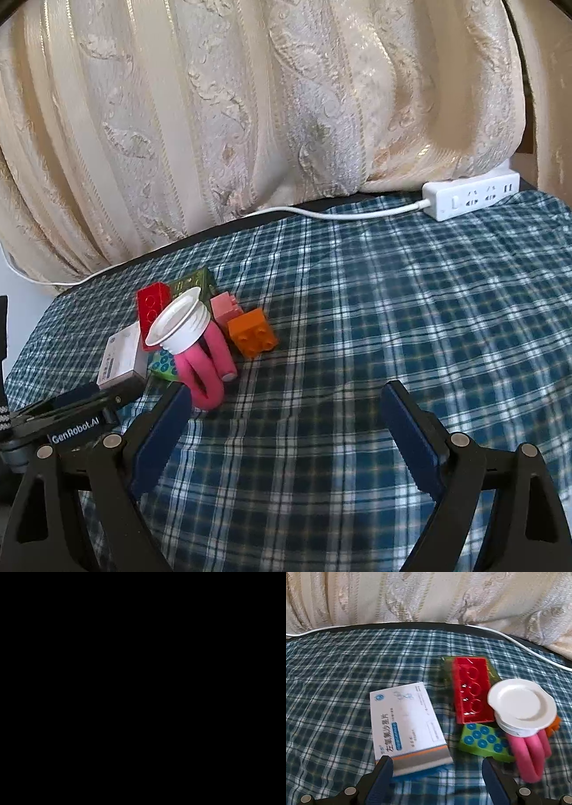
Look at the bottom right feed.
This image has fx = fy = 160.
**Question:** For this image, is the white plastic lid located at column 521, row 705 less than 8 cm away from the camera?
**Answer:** No.

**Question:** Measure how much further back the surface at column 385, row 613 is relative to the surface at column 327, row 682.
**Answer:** Around 14 cm deeper.

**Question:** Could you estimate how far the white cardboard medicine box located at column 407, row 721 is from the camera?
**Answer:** I'd estimate 15 cm.

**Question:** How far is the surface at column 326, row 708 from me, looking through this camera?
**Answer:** 18 cm.

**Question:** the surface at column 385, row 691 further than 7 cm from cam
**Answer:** Yes.

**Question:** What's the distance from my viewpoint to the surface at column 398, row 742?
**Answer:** Somewhere near 13 cm.

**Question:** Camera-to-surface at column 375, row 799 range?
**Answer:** The surface at column 375, row 799 sits about 7 cm away.

